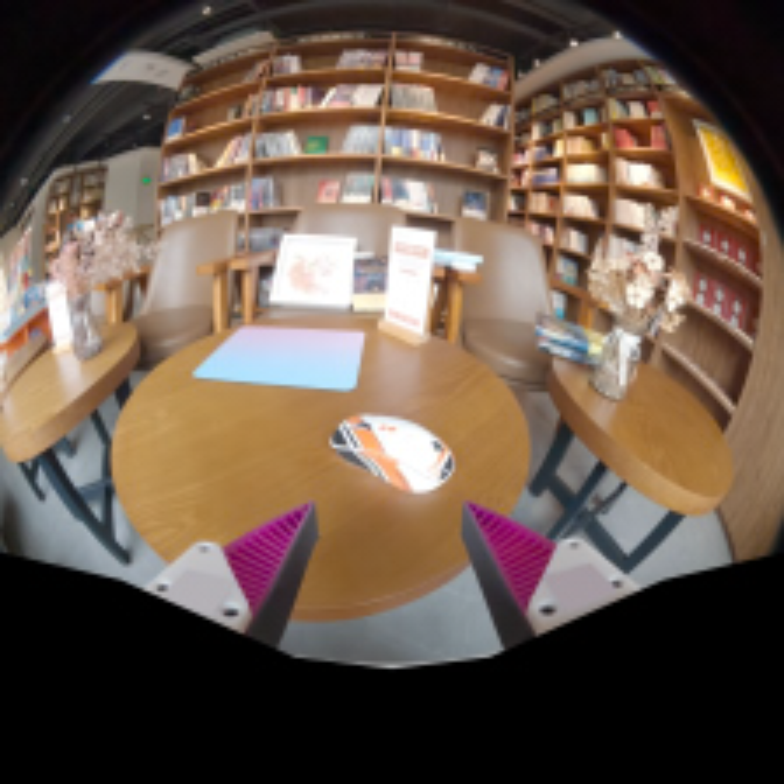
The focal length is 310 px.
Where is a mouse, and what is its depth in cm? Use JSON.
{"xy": [393, 449], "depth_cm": 28.0}
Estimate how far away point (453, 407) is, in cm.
40.3
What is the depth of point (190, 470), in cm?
25.6
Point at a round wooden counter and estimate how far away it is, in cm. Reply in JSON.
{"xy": [211, 474], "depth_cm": 25.9}
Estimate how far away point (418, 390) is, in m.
0.43
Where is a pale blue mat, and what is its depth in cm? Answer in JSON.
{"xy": [281, 358], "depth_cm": 46.9}
